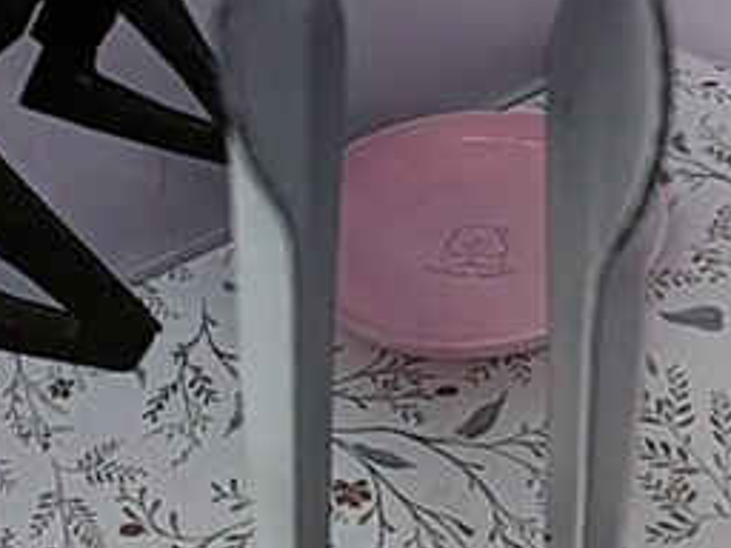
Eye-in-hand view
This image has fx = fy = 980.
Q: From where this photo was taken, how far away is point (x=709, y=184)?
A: around 529 mm
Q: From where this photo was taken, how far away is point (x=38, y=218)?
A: around 190 mm
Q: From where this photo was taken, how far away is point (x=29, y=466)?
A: around 432 mm
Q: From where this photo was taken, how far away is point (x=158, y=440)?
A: around 437 mm
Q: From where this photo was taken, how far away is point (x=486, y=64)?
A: around 689 mm
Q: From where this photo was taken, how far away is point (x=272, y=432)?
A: around 71 mm
